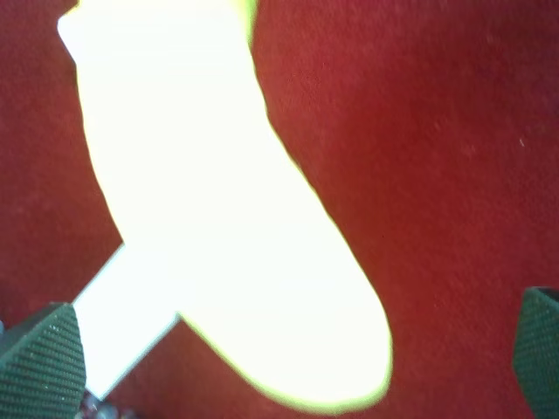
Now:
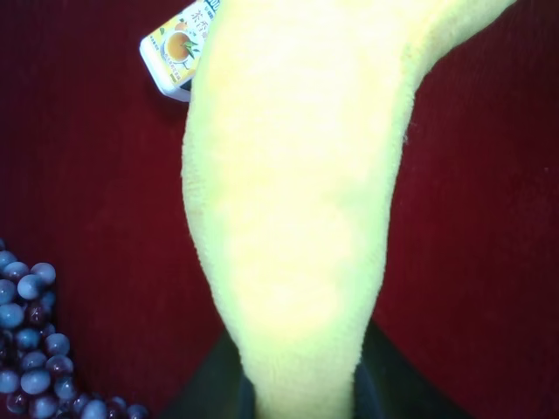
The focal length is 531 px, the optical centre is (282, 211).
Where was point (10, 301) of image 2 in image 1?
out of view
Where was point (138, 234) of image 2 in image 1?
[69, 218]
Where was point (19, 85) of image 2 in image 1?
out of view
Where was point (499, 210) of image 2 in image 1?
[401, 172]
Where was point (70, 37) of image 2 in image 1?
out of view
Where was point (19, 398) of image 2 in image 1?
out of view
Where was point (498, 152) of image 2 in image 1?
[397, 120]
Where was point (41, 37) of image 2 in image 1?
out of view
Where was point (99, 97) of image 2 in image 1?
[25, 88]
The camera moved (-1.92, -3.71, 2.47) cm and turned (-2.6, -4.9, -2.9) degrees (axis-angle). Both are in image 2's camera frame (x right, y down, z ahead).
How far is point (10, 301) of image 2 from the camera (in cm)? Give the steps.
Same point in image 1: out of view, so can't triangulate
Estimated depth ≈ 37.5 cm
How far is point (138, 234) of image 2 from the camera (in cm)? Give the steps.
Same point in image 1: (69, 218)
Lens distortion: small
Corrected for the turn = (69, 218) rotated by (2.6, 4.9, 2.9) degrees = (120, 185)
Shift in y = 185 - 234 = -49 px
Pixels from centre = 185 - 211 = -26 px
Depth = (focal length · move down - pixels from centre · move ahead) / shift = (531 · (-3.71) - (-26) · 2.47) / (-49) = (-1970.01 - (-64.22)) / (-49) = -1905.79 / (-49) = 38.9 cm
